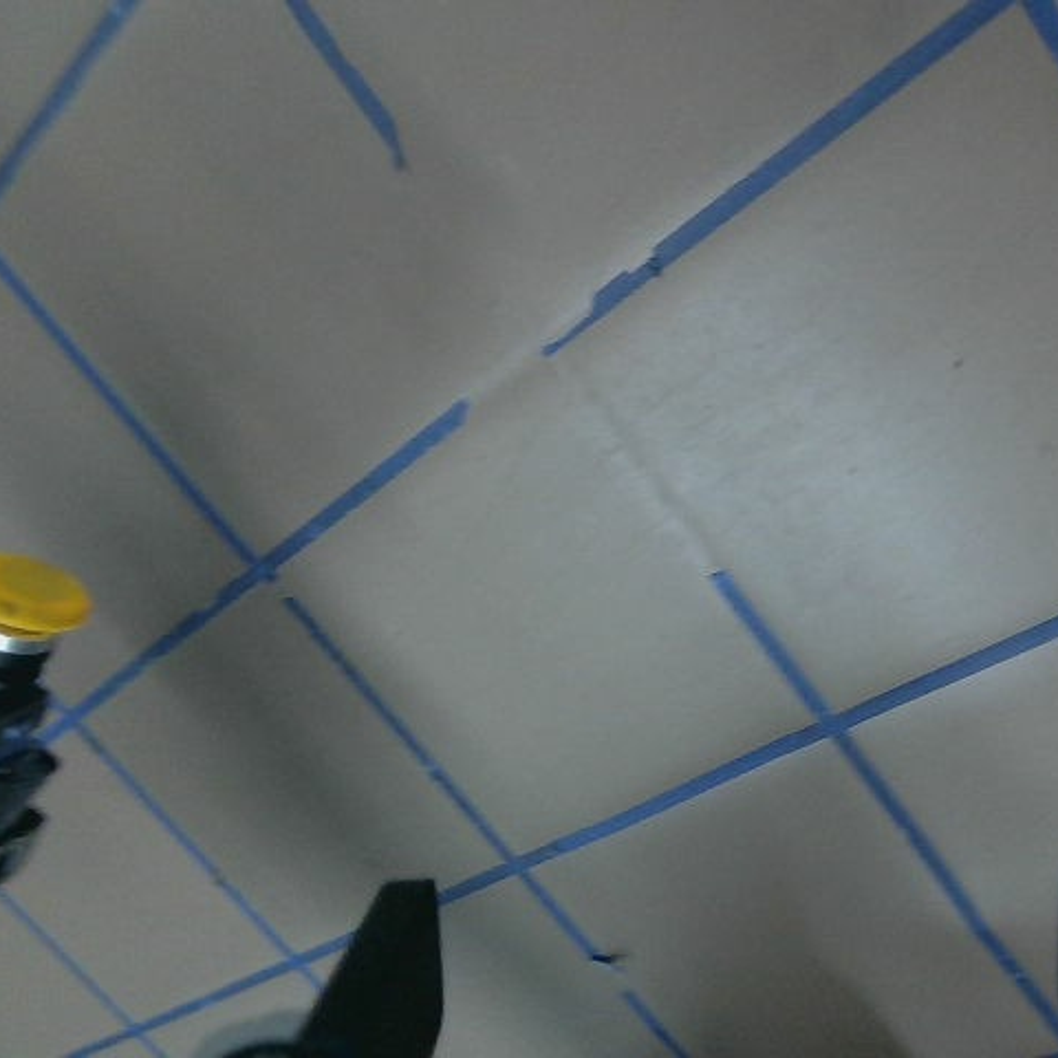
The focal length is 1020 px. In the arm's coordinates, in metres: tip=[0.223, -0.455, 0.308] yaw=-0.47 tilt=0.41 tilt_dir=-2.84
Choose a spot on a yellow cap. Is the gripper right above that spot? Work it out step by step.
Yellow cap: pixel (18, 596)
Going straight down, the gripper lands at: (908, 405)
Gap right in the picture ≈ -0.376 m
Gap up in the picture ≈ -0.077 m
Picture right, in the arm's axes = (cos(yaw), sin(yaw)) = (cos(-0.47), sin(-0.47)) = (0.892, -0.453)
Picture up, in the arm's axes = (-sin(yaw), cos(yaw)) = (0.453, 0.892)
Move = gap right · picture right + gap up · picture up = -0.376 · (0.892, -0.453) + (-0.077) · (0.453, 0.892) = (-0.370, 0.102) m
Goal = tip + move = (0.223, -0.455) + (-0.370, 0.102) = (-0.147, -0.353) m
Length of the move = √((-0.370)² + 0.102²) = 0.384 m
Lined up (within 0.02 m)? 0.384 ≥ 0.02, so no
